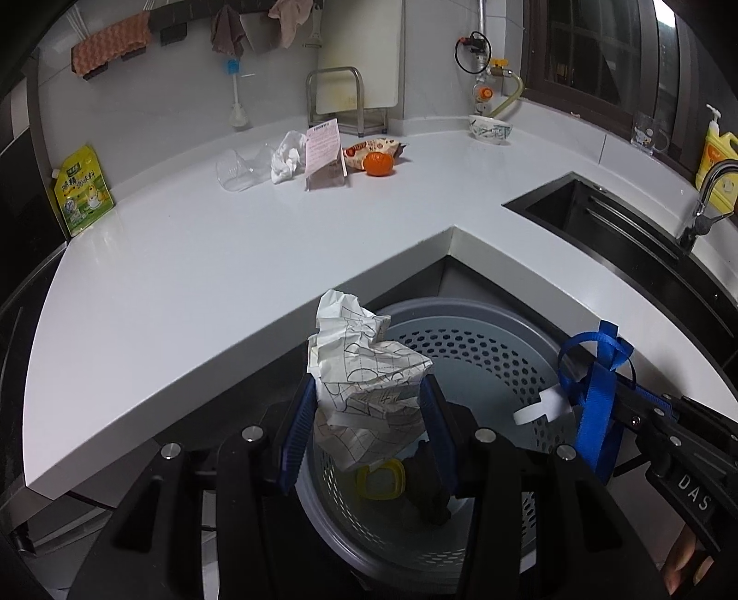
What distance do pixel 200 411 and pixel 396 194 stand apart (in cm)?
30.1

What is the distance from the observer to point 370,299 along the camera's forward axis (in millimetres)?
238

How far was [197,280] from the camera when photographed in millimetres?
208

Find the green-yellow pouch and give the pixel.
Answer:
(83, 189)

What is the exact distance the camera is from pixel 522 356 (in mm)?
270

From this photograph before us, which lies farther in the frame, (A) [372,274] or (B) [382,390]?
(A) [372,274]

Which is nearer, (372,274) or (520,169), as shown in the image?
(372,274)

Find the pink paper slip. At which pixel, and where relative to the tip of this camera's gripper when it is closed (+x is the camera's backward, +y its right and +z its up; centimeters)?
(324, 150), offset (-21.3, -6.2, 25.4)

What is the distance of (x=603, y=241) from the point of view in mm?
474

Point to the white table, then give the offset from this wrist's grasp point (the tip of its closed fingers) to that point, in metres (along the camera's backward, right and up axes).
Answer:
[184,276], offset (-0.081, -0.164, 0.064)

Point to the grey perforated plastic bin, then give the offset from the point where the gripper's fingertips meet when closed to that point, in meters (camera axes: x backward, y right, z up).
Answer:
[479, 350], offset (-0.176, 0.128, -0.012)

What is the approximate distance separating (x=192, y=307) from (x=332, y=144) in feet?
0.957

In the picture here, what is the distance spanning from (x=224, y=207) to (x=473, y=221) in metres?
0.293

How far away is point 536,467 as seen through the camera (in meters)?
0.064

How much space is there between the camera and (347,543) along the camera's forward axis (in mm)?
138

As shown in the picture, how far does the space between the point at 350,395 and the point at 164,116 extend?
0.697m

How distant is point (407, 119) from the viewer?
21.16 inches

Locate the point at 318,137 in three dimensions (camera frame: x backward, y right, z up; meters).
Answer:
(-0.369, -0.077, 0.261)

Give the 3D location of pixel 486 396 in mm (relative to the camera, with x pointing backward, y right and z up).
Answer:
(-336, 154, -113)

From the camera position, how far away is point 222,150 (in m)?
0.533
